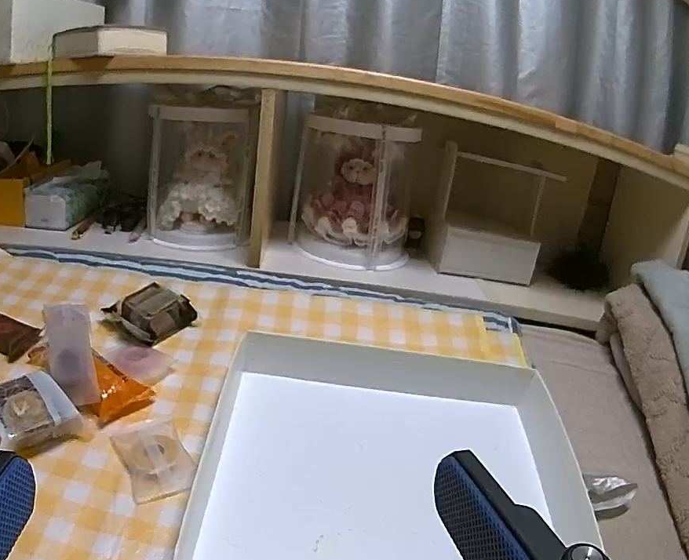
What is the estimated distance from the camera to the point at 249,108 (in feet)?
2.04

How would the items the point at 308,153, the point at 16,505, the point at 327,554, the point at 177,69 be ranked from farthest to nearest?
the point at 308,153
the point at 177,69
the point at 327,554
the point at 16,505

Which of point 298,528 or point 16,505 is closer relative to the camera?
point 16,505

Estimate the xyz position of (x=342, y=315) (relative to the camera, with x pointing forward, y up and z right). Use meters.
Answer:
(0.558, -0.041, -0.002)

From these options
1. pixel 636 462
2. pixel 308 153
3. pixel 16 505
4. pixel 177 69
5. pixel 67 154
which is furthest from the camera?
pixel 67 154

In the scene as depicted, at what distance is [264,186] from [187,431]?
32.5cm

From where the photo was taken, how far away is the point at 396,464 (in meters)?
0.39

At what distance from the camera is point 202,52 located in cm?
77.2

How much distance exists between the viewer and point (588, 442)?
0.48 m

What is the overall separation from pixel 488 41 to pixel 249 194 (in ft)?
1.71

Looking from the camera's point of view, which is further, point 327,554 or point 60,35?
point 60,35

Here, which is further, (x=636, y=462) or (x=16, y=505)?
(x=636, y=462)

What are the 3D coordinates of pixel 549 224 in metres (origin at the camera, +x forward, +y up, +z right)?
(0.865, 0.107, 0.396)

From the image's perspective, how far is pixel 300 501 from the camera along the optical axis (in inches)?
13.35

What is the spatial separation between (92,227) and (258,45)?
1.414 feet

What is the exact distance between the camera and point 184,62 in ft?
1.71

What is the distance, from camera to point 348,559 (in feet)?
0.99

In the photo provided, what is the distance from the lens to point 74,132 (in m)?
0.78

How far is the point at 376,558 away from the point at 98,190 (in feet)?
2.33

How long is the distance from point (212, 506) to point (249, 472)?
0.04 metres

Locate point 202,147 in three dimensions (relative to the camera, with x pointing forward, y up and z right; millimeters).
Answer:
(653, 191, -195)

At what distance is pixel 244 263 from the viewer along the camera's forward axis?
2.124 ft

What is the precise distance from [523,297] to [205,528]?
0.57 metres
